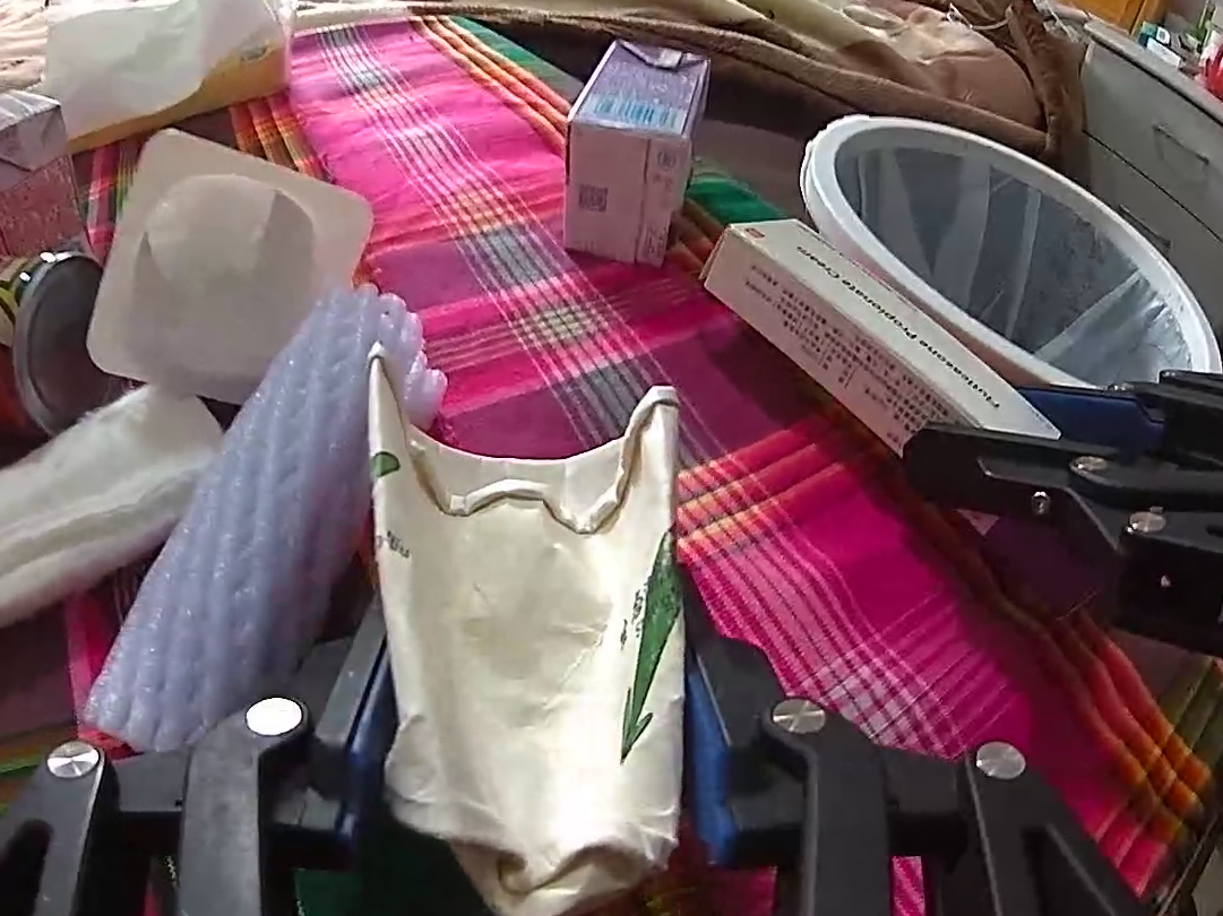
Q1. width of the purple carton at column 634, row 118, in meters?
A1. My estimate is 0.038 m.

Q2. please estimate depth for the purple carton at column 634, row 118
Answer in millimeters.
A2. Roughly 194 mm from the viewpoint.

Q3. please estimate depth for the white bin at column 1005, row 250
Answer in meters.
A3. The white bin at column 1005, row 250 sits about 0.362 m away.

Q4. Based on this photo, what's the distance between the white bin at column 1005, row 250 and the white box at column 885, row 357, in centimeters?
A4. The distance is about 31.4 cm.

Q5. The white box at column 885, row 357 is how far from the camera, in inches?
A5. It's 6.0 in away.

